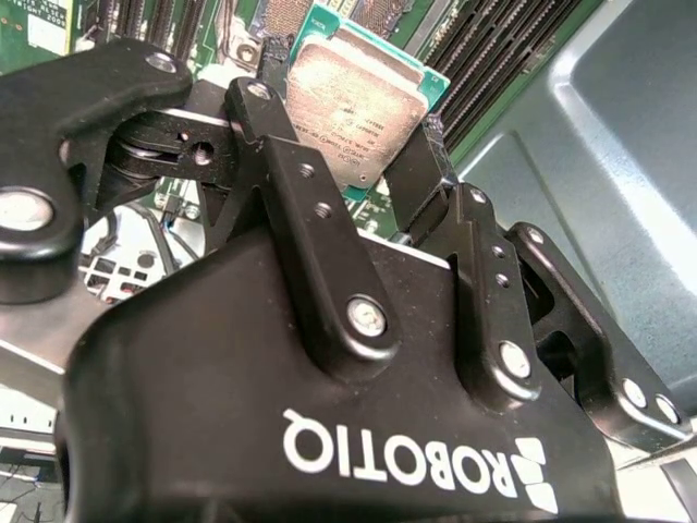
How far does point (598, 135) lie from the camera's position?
0.154 metres

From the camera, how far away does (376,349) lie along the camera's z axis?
0.216 feet

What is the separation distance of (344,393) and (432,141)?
107 millimetres

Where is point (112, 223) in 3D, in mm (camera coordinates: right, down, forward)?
(-129, -20, 238)

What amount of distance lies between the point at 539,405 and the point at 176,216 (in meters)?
0.198

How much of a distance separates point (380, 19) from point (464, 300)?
0.399 ft

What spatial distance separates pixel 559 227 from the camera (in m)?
0.156

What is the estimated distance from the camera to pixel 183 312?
2.55 inches

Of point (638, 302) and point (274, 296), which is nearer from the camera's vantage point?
point (274, 296)

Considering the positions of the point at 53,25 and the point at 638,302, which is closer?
the point at 638,302

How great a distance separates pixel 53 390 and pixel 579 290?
0.390ft

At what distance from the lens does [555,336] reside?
11.6 centimetres

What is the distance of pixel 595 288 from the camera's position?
0.443ft

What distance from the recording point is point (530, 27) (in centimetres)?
16.8

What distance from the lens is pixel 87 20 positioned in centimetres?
14.3

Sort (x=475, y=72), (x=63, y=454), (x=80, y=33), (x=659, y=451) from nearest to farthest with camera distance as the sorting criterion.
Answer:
(x=63, y=454)
(x=659, y=451)
(x=80, y=33)
(x=475, y=72)

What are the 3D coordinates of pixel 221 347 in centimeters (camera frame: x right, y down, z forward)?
(-1.8, 1.3, 6.4)

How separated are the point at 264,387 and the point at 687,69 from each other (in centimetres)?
15.9

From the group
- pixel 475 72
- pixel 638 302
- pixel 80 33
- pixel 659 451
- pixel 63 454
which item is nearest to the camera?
pixel 63 454

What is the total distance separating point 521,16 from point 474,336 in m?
0.143

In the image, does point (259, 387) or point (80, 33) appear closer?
point (259, 387)

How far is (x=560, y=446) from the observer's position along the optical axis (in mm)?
80

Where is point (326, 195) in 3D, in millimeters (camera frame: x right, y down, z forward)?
(-4, -13, 88)
